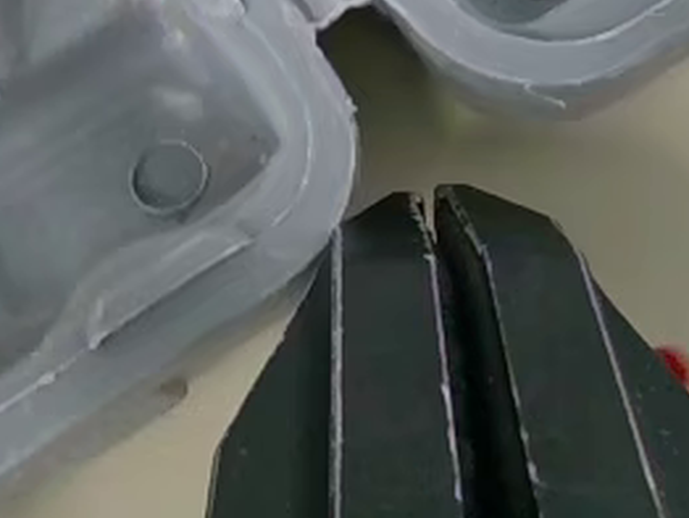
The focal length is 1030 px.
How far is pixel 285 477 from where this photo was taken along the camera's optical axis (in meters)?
0.06

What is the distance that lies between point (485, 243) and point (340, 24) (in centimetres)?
3.2

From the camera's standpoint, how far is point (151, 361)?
0.09 metres

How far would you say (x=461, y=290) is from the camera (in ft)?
0.26

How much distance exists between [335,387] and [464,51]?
0.04m

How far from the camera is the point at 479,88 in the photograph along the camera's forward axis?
0.306 ft

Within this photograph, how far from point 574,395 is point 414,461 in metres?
0.01

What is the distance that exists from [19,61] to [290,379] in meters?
0.06

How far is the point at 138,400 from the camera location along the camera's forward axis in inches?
3.57

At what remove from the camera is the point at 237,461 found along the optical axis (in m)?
0.06

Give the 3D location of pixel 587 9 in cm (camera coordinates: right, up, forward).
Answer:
(2.3, 2.3, 9.5)

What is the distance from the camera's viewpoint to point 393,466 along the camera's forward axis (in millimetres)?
62

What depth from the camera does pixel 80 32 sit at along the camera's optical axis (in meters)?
0.11

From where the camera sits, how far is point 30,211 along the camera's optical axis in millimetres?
107

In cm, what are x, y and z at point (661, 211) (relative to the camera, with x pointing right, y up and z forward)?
(3.1, 0.5, 10.2)

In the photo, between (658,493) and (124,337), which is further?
(124,337)

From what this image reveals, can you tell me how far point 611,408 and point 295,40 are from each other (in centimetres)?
4.5

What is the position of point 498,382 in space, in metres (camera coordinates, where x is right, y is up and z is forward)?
(0.010, -0.008, 0.067)
